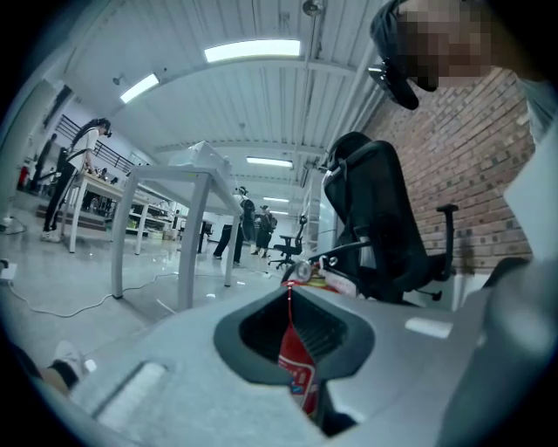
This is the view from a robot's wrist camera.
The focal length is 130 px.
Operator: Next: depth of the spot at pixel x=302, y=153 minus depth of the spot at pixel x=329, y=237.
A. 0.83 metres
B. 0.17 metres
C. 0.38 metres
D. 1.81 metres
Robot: D. 1.81 metres
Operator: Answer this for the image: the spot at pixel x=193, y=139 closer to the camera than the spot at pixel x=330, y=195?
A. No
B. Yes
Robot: A. No
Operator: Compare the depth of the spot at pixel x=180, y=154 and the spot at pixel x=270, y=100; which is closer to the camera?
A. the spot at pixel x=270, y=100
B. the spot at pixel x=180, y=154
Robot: B. the spot at pixel x=180, y=154
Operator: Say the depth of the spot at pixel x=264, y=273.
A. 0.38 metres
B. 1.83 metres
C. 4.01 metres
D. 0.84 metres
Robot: B. 1.83 metres
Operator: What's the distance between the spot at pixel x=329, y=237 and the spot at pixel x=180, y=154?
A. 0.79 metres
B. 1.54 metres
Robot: B. 1.54 metres
